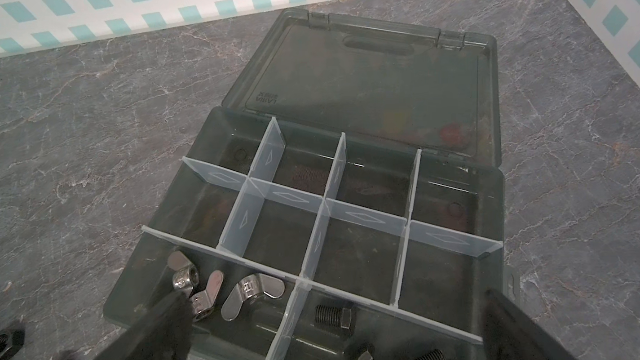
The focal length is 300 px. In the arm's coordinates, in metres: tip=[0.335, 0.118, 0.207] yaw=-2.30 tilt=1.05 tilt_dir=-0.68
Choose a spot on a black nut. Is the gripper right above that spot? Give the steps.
Black nut: pixel (8, 340)
Going straight down, the gripper lands at: (356, 341)
Offset right in the image ≈ -0.309 m
Offset up in the image ≈ -0.001 m
Image right, in the arm's axes = (cos(yaw), sin(yaw)) = (cos(-2.30), sin(-2.30)) = (-0.666, -0.746)
Image up, in the arm's axes = (-sin(yaw), cos(yaw)) = (0.746, -0.666)
Move = offset right × image right + offset up × image up = -0.309 × (-0.666, -0.746) + (-0.001) × (0.746, -0.666) = (0.205, 0.231) m
Goal = tip + move = (0.335, 0.118) + (0.205, 0.231) = (0.540, 0.349) m
Length of the move = √(0.205² + 0.231²) = 0.309 m
Lined up (within 0.02 m)? 0.309 ≥ 0.02, so no
